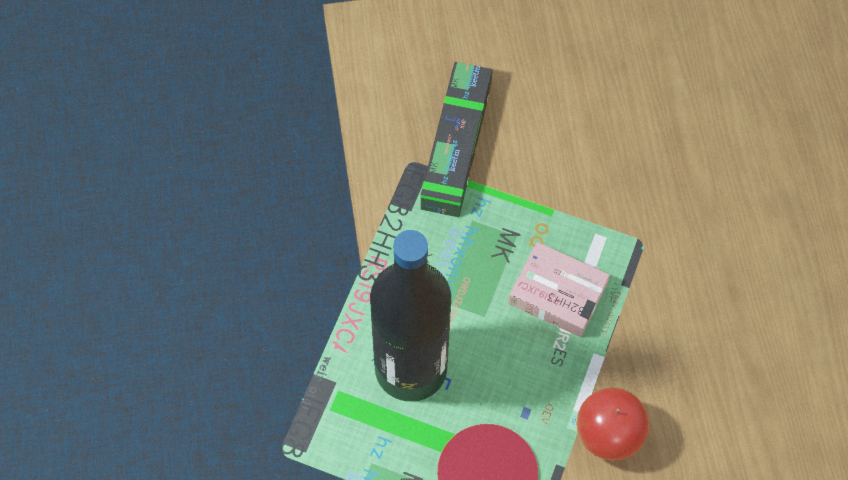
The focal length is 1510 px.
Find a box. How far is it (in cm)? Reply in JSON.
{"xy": [456, 140], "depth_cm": 164.1}
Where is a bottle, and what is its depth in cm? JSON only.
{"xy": [410, 322], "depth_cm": 137.3}
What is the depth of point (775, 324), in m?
1.592
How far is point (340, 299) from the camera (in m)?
2.299
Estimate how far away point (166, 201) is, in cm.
236.8
